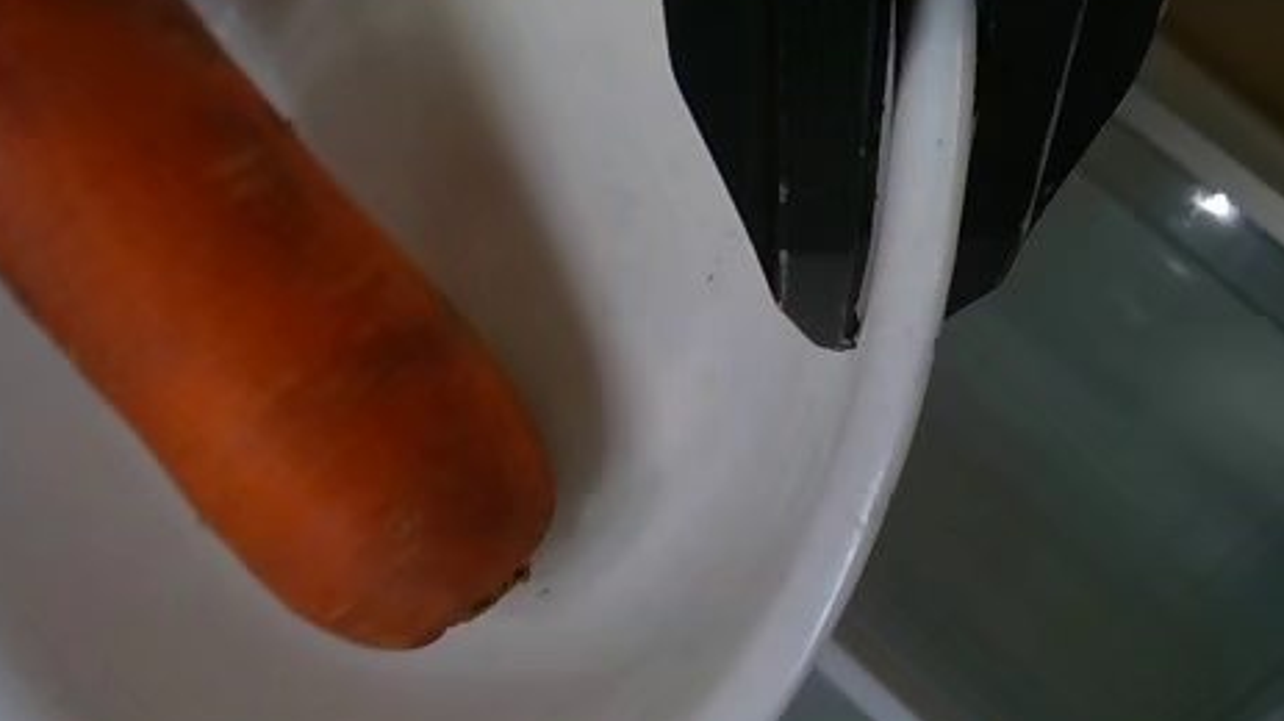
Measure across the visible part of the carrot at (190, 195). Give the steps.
Actual size ≈ 3.8 cm
Opposite edges: (38, 322), (283, 119)
Size in the image = √((283 − 38)² + (322 − 119)²) = 318 px
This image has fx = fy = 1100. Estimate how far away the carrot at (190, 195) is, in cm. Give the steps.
Depth = focal length × actual size ÷ size in the image = 1100 × 3.8 ÷ 318 = 13.1 cm
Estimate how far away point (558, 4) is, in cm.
13.4
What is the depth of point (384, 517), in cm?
12.8
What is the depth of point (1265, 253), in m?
0.413
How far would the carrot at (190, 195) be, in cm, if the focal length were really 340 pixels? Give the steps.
Depth = focal length × actual size ÷ size in the image = 340 × 3.8 ÷ 318 = 4.1 cm
